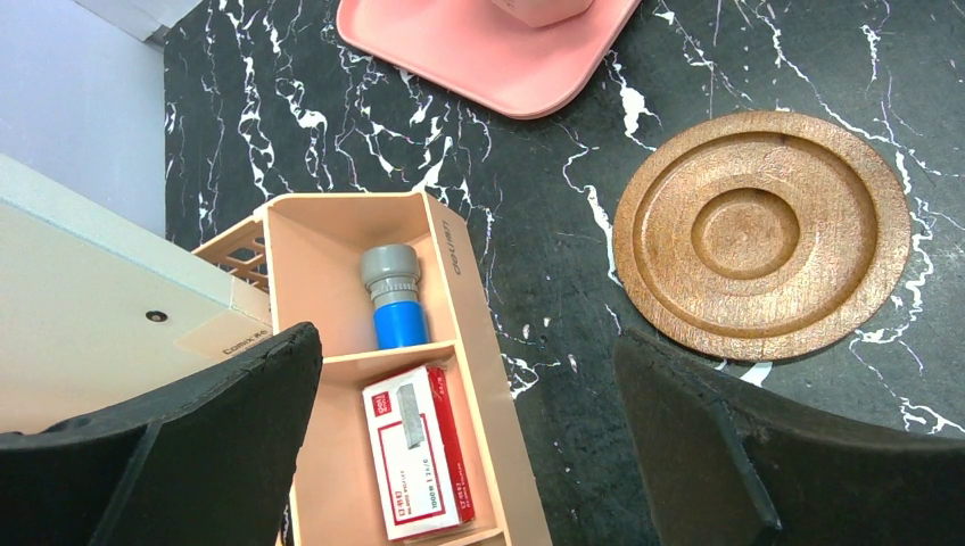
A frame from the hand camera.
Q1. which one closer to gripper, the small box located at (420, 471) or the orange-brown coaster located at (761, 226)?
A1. the small box

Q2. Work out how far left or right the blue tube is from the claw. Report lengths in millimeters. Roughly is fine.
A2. left 38 millimeters

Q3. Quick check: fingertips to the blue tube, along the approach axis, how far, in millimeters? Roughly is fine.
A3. 66 millimeters

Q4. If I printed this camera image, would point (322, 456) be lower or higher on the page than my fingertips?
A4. lower

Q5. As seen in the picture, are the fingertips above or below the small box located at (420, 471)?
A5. above

